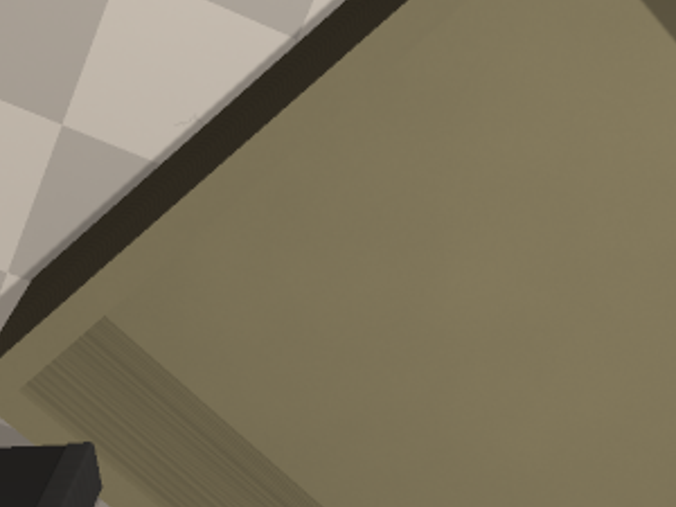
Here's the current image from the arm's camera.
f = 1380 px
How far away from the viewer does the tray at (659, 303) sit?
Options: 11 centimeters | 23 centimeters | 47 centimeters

23 centimeters

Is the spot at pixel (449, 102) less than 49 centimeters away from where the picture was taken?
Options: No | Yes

Yes

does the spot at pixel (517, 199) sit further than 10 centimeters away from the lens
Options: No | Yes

Yes

